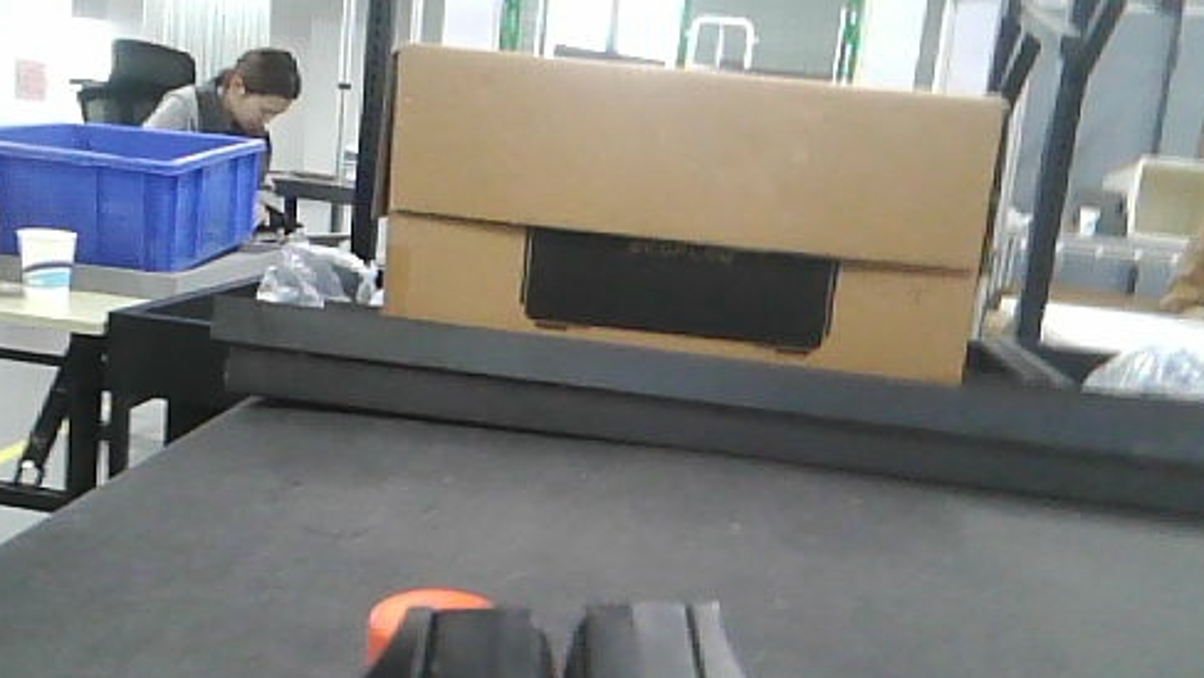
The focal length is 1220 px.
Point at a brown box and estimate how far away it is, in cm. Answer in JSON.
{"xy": [691, 186], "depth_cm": 94.1}
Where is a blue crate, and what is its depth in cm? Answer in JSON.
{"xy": [152, 199], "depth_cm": 157.8}
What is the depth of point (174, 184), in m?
1.594
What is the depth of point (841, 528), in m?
0.813
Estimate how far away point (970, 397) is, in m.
0.921
